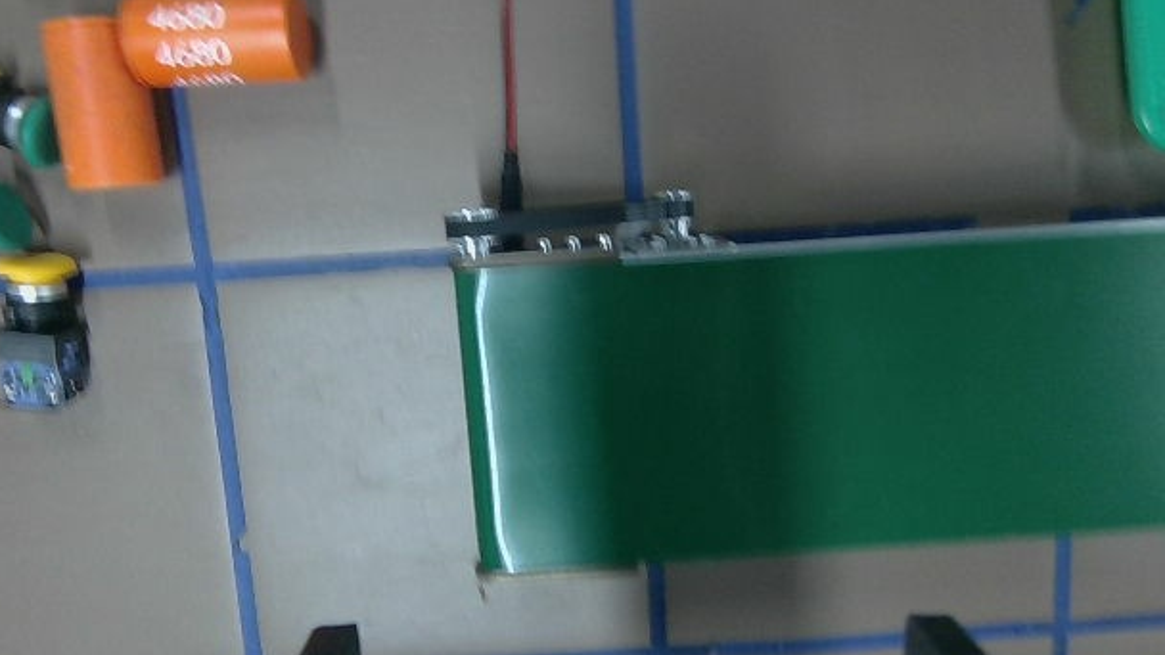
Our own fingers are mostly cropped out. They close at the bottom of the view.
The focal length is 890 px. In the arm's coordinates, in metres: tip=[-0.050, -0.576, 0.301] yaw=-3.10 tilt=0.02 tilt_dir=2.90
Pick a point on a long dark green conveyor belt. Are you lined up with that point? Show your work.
Long dark green conveyor belt: at (771, 399)
Where the gripper would land: (578, 386)
Gap right in the picture: about 0.088 m
Gap up in the picture: about -0.009 m
Picture right, in the arm's axes = (cos(yaw), sin(yaw)) = (cos(-3.10), sin(-3.10)) = (-0.999, -0.042)
Picture up, in the arm's axes = (-sin(yaw), cos(yaw)) = (0.042, -0.999)
Move = gap right * picture right + gap up * picture up = 0.088 * (-0.999, -0.042) + (-0.009) * (0.042, -0.999) = (-0.088, 0.005) m
New position = tip + move = (-0.050, -0.576) + (-0.088, 0.005) = (-0.138, -0.571) m
Length of the move = sqrt((-0.088)^2 + 0.005^2) = 0.088 m
Lined up (within 0.02 m)? 0.088 >= 0.02, so no
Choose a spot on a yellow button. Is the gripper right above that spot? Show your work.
Yellow button: at (50, 269)
Where the gripper would land: (578, 386)
Gap right in the picture: about -0.261 m
Gap up in the picture: about 0.056 m
Picture right, in the arm's axes = (cos(yaw), sin(yaw)) = (cos(-3.10), sin(-3.10)) = (-0.999, -0.042)
Picture up, in the arm's axes = (-sin(yaw), cos(yaw)) = (0.042, -0.999)
Move = gap right * picture right + gap up * picture up = -0.261 * (-0.999, -0.042) + 0.056 * (0.042, -0.999) = (0.263, -0.045) m
New position = tip + move = (-0.050, -0.576) + (0.263, -0.045) = (0.213, -0.621) m
Length of the move = sqrt(0.263^2 + (-0.045)^2) = 0.267 m
Lined up (within 0.02 m)? 0.267 >= 0.02, so no
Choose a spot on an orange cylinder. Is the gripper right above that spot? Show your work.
Orange cylinder: at (200, 35)
Where the gripper would land: (578, 386)
Gap right in the picture: about -0.170 m
Gap up in the picture: about 0.163 m
Picture right, in the arm's axes = (cos(yaw), sin(yaw)) = (cos(-3.10), sin(-3.10)) = (-0.999, -0.042)
Picture up, in the arm's axes = (-sin(yaw), cos(yaw)) = (0.042, -0.999)
Move = gap right * picture right + gap up * picture up = -0.170 * (-0.999, -0.042) + 0.163 * (0.042, -0.999) = (0.177, -0.156) m
New position = tip + move = (-0.050, -0.576) + (0.177, -0.156) = (0.127, -0.732) m
Length of the move = sqrt(0.177^2 + (-0.156)^2) = 0.236 m
Lined up (within 0.02 m)? 0.236 >= 0.02, so no
